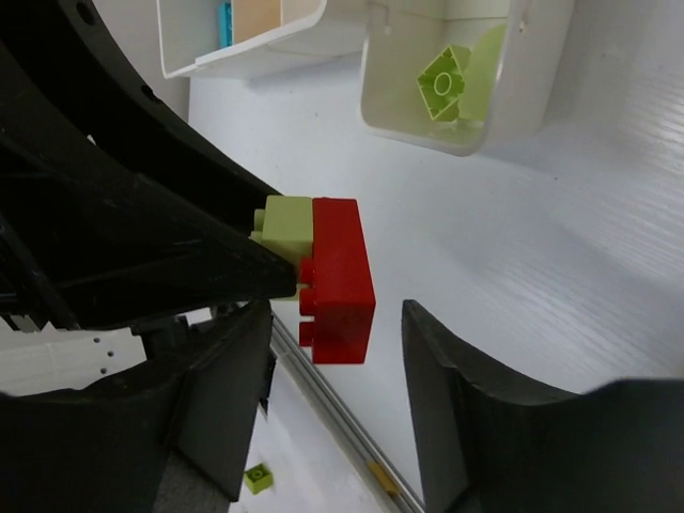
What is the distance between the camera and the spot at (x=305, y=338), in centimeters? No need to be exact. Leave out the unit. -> 15
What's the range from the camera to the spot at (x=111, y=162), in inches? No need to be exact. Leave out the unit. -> 5
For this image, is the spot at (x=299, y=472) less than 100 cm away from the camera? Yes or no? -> yes
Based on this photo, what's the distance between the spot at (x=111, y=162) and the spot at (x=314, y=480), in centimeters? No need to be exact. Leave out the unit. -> 47
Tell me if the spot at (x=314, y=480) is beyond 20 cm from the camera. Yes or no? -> yes
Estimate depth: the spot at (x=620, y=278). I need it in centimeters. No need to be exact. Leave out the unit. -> 21
